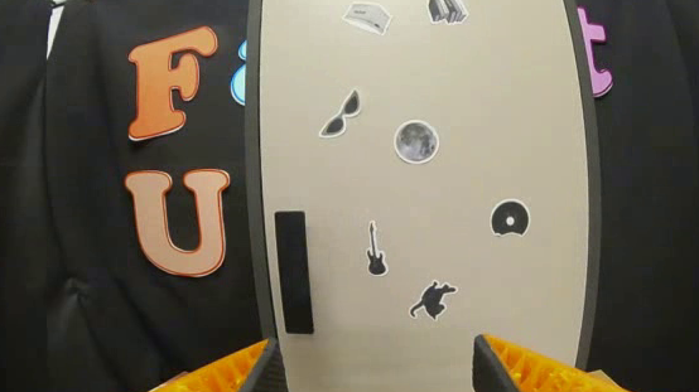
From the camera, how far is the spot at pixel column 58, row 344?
~83.8 centimeters.

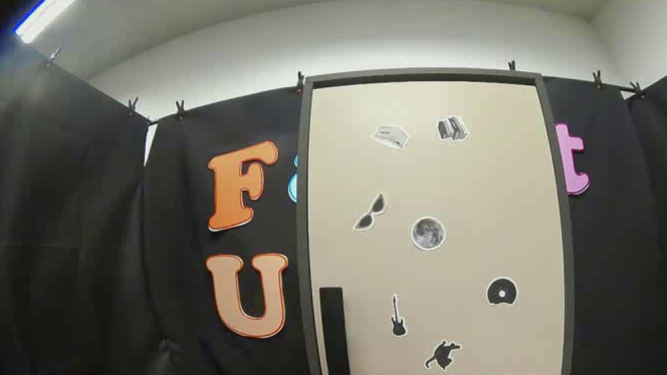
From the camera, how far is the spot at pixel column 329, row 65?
~133.0 centimeters.

